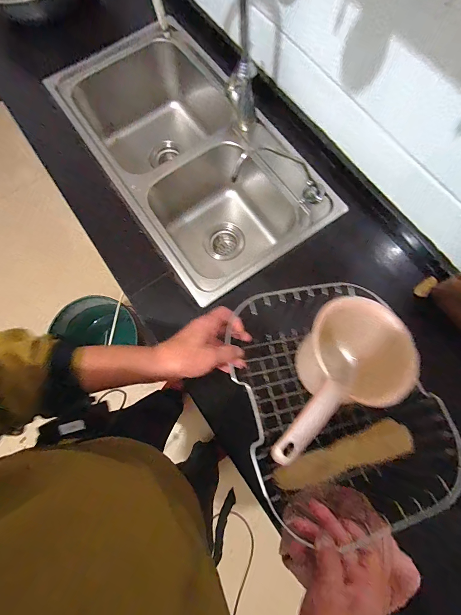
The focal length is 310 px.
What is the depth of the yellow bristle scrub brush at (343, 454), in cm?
44.6
